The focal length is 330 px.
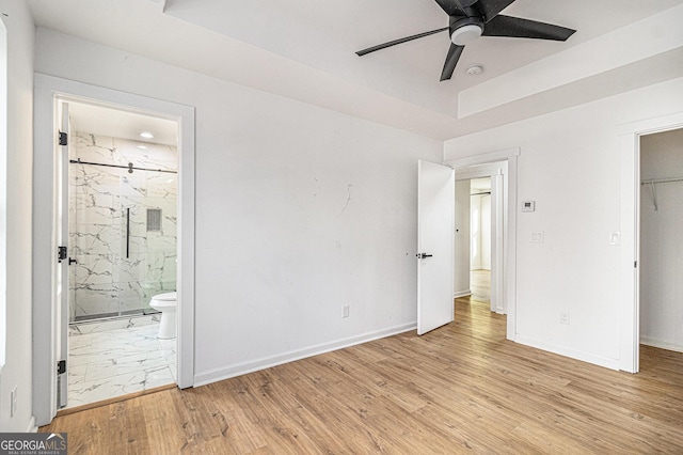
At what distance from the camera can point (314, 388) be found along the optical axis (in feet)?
8.30

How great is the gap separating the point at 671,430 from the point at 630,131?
2270 millimetres

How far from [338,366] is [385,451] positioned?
1.17m

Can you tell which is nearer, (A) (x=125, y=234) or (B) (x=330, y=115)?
(B) (x=330, y=115)

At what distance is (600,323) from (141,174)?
5.63 metres

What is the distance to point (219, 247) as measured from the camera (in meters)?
2.64

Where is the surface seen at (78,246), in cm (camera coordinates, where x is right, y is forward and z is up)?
(-334, 417, -24)

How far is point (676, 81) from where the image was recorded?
2605mm

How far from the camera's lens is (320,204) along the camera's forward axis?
3.24 meters

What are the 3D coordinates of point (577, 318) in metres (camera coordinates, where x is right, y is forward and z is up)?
(2.26, 3.14, -0.87)

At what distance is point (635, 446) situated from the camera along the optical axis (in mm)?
1833

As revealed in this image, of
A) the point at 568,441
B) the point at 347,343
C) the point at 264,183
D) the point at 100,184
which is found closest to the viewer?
the point at 568,441

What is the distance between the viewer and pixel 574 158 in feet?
10.4

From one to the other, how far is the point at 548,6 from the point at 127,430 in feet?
12.4

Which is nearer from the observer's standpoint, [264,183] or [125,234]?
[264,183]

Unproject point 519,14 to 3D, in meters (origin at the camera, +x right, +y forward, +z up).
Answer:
(1.24, 2.28, 1.48)

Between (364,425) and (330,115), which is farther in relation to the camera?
(330,115)

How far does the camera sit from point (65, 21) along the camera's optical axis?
1948 mm

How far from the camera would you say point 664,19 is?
2.21m

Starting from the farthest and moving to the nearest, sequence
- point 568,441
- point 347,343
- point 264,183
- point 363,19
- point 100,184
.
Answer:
point 100,184 → point 347,343 → point 264,183 → point 363,19 → point 568,441

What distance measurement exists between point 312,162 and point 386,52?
1154 mm

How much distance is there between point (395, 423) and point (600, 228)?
2.55 meters

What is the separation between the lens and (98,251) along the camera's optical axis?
430 centimetres
